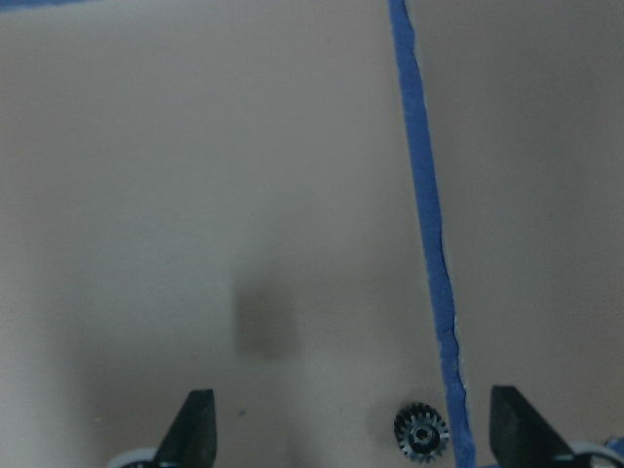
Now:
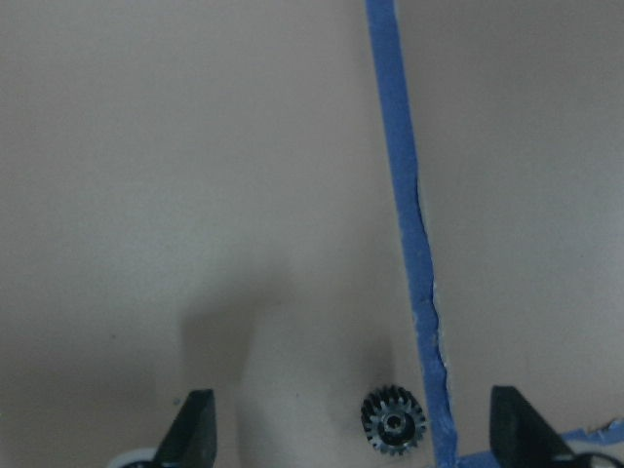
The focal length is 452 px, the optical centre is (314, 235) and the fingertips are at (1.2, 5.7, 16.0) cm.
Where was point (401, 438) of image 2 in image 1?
[428, 448]
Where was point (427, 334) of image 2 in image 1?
[449, 360]
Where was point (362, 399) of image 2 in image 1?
[394, 414]
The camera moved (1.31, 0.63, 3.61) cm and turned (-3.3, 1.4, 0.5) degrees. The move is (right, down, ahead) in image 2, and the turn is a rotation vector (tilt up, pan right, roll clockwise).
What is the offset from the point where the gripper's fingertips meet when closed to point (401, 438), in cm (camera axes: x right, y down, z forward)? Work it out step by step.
Same point in image 1: (428, 448)
Lens distortion: small
Corrected for the turn = (428, 448) rotated by (3.3, -1.4, -0.5) degrees = (415, 415)
Disparity in y = 415 - 438 = -23 px
Pixels from centre = 415 - 235 = 180 px
Depth = (focal length × move down - pixels from centre × move ahead) / disparity = (452 × 0.63 - 180 × 3.61) / (-23) = (284.76 - 649.8) / (-23) = -365.04 / (-23) = 15.9 cm
Right of the camera = (x - centre x) × depth / focal length = (401 - 314) × 15.9 / 452 = 3.1 cm
Down from the camera = (y - centre y) × depth / focal length = (438 - 235) × 15.9 / 452 = 7.1 cm
Offset = (right, down, depth) - fingertips = (3.1, 7.1, 15.9) - (1.2, 5.7, 16.0) = (1.9, 1.4, -0.1) cm
Between the fingers? maybe
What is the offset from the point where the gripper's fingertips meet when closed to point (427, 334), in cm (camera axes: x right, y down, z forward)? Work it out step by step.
Same point in image 1: (449, 360)
Lens distortion: small
Corrected for the turn = (449, 360) rotated by (3.3, -1.4, -0.5) degrees = (436, 331)
Disparity in x = 436 - 427 = 9 px, too small to triangulate
Depth ≈ 16.6 cm
Right of the camera = (x - centre x) × depth / focal length = (427 - 314) × 16.6 / 452 = 4.2 cm
Down from the camera = (y - centre y) × depth / focal length = (334 - 235) × 16.6 / 452 = 3.6 cm
Offset = (right, down, depth) - fingertips = (4.2, 3.6, 16.6) - (1.2, 5.7, 16.0) = (3.0, -2.1, 0.6) cm
Between the fingers? no
